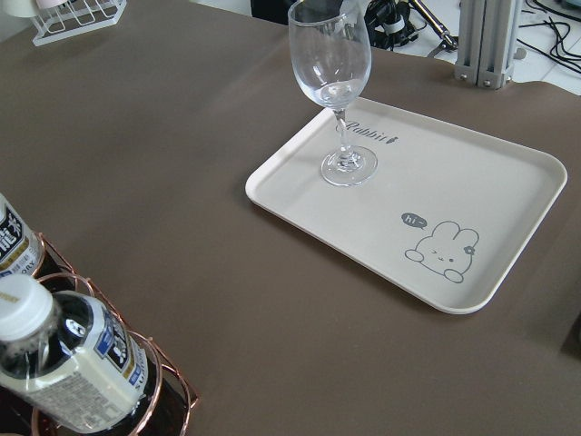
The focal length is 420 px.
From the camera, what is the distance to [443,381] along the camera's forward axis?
337 mm

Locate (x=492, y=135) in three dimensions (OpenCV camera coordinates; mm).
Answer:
(238, -96, 497)

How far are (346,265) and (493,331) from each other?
0.144m

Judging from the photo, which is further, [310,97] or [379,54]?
[379,54]

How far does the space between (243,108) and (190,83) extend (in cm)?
15.5

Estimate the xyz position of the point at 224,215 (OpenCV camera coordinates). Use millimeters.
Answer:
(-82, -1, 514)

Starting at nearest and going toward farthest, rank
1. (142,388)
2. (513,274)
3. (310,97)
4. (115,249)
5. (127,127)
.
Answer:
(142,388) < (513,274) < (310,97) < (115,249) < (127,127)

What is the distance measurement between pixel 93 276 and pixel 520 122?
541 mm

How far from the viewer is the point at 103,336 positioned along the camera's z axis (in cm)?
23.8

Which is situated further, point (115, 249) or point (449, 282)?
point (115, 249)

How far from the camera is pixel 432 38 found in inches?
33.30

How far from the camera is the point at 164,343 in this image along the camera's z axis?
1.370 feet

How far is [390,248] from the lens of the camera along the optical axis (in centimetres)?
42.7

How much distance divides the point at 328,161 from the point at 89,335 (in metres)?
0.363

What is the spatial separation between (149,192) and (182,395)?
0.966 ft

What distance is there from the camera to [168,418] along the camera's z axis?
0.310 meters

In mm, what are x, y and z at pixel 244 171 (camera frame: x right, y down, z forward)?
(-63, -61, 560)

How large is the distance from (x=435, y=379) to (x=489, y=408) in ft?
0.141

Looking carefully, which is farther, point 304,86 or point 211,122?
point 211,122

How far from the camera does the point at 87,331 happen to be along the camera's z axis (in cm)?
23.2

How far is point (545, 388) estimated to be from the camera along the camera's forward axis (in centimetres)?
31.8

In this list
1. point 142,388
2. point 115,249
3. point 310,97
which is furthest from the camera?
point 115,249

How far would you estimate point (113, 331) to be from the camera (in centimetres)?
24.7
